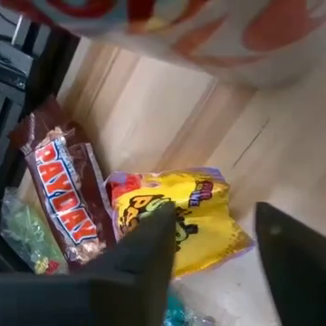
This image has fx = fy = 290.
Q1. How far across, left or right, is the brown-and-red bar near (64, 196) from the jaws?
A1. 7.8cm left, more or less.

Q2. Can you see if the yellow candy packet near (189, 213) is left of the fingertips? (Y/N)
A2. Y

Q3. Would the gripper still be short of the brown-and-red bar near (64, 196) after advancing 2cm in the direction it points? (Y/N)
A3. Y

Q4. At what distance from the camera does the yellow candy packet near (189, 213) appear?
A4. 10.5cm from the camera.

